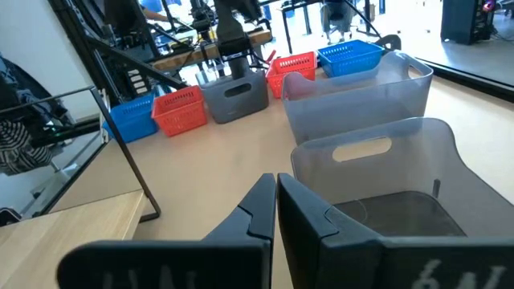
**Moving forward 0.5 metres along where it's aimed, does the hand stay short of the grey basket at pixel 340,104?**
no

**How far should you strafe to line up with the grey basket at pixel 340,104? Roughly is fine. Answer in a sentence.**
Laterally, the grey basket at pixel 340,104 lies away from the gripper tips by 0.10 metres right.

